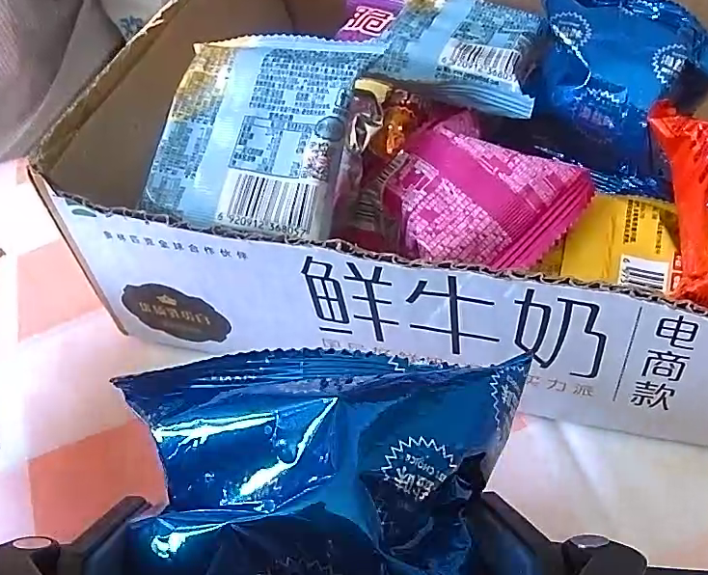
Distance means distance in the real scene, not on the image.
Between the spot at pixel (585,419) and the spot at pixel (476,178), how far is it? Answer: Somewhere around 80 mm.
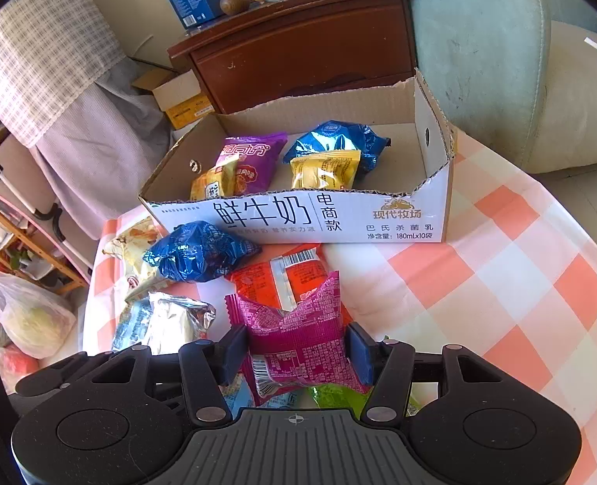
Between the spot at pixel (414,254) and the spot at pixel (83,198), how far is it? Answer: Somewhere around 731 mm.
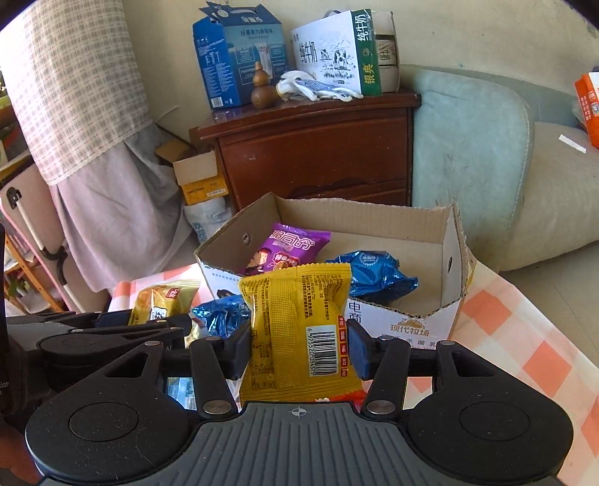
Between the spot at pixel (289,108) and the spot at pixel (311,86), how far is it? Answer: Somewhere around 89 mm.
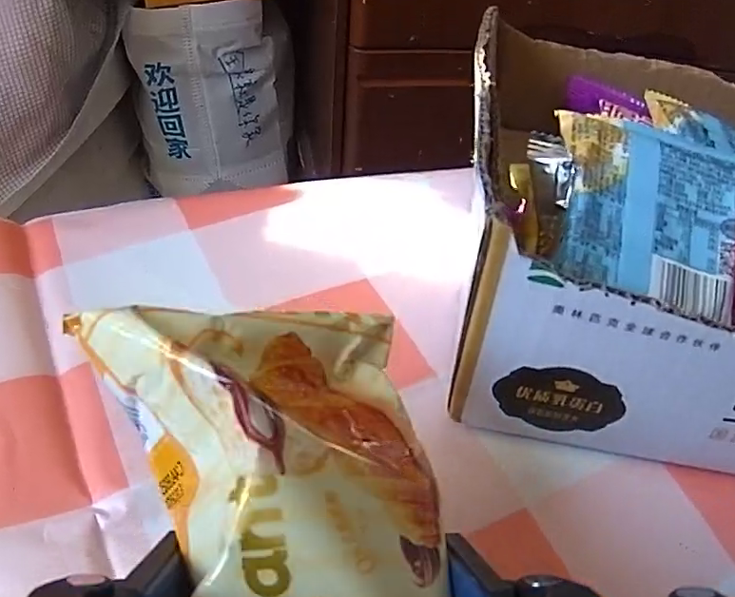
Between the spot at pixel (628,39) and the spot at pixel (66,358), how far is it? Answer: Somewhere around 503 mm.
